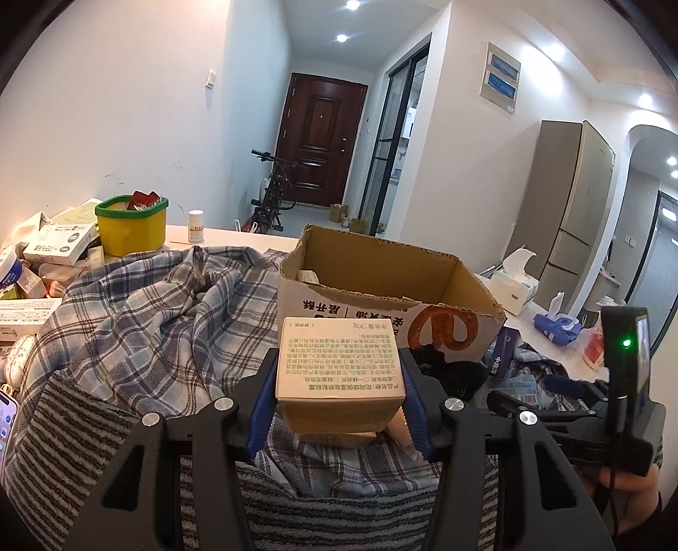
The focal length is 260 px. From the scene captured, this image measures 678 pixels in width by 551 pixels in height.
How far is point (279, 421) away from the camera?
168 mm

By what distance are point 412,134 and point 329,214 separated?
7.567ft

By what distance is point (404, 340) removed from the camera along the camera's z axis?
0.225 metres

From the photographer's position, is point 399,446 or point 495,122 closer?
point 399,446

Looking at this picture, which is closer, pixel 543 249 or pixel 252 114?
pixel 543 249

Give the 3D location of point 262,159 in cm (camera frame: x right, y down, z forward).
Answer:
(-60.6, -101.5, 185.1)

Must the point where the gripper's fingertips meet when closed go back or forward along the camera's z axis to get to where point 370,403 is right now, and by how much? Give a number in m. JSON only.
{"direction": "back", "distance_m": 0.039}

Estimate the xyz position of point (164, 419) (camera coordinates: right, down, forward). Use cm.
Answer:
(-5.7, 4.4, 6.3)

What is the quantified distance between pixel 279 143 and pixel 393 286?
157.91 inches

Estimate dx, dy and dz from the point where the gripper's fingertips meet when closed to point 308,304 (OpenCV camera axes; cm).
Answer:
(-2.4, -2.0, 8.2)

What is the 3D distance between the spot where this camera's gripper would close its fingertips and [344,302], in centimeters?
8.3

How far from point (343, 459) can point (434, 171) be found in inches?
65.82

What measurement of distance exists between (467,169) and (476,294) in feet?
5.210

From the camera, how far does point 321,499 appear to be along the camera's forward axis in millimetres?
106

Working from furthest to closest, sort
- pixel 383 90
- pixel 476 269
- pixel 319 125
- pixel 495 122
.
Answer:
pixel 319 125 → pixel 383 90 → pixel 476 269 → pixel 495 122

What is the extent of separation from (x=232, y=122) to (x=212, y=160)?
1.271 ft

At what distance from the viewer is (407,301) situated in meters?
0.206

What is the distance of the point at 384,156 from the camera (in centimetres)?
245.3

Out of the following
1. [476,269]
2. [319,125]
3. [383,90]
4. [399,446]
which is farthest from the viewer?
[319,125]

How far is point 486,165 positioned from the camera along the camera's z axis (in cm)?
144.4

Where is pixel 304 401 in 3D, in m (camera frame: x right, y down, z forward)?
(-0.013, 0.043, 0.090)

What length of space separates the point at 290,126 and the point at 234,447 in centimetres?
424.1

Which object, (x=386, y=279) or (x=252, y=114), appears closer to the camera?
(x=386, y=279)

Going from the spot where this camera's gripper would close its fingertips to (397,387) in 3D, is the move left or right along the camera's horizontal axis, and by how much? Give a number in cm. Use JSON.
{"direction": "right", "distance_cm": 2.3}

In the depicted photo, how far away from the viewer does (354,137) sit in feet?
11.805

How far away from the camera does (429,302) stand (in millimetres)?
351

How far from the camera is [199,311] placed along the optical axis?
0.214 meters
